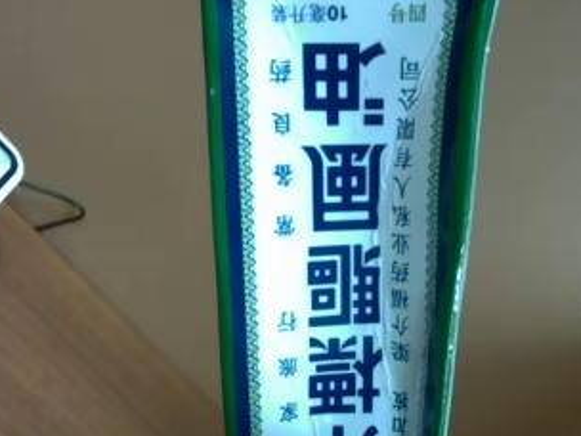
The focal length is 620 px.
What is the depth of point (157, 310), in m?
0.745
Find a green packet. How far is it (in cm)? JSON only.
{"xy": [350, 12], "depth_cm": 6.0}
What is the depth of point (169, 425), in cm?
70.8
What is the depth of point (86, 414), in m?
0.599
